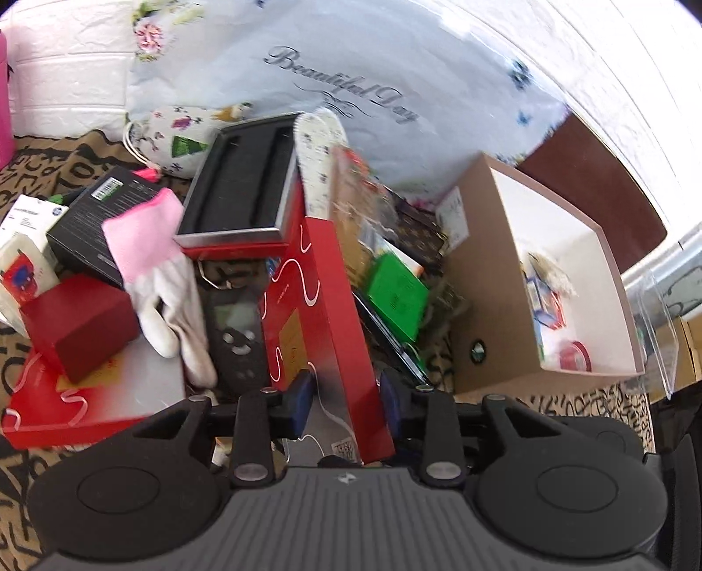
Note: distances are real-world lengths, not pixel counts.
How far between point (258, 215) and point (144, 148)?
0.593 feet

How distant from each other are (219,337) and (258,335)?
0.101 feet

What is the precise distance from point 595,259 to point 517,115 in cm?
30.0

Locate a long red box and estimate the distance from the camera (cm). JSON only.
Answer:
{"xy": [333, 316], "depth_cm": 13.9}

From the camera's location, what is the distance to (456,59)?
0.24 m

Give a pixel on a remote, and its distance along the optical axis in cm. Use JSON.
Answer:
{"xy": [238, 334], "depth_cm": 23.7}

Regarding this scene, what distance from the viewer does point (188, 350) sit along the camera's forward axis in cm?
18.9

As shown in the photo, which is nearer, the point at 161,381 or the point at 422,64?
the point at 161,381

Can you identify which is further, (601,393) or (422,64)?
(601,393)

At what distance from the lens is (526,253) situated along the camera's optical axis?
1.534ft

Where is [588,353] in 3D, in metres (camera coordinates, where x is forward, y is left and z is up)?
(0.412, -0.389, -0.088)

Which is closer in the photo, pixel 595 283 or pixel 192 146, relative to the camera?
pixel 192 146

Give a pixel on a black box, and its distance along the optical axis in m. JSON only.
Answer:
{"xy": [100, 220], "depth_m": 0.201}

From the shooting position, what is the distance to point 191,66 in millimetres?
237

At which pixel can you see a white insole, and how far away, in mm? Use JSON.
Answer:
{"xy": [317, 158], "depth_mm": 254}

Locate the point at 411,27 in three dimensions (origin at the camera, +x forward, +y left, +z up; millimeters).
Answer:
(212, -59, 243)

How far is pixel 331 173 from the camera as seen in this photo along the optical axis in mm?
270

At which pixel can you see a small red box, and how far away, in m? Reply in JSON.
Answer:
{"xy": [79, 325], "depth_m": 0.145}

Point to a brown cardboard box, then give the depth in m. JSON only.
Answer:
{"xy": [492, 285], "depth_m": 0.294}

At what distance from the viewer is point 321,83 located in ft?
0.88

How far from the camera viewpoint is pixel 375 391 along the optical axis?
130mm

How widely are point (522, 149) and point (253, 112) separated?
31.4cm

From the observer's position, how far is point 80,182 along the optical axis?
0.25 metres
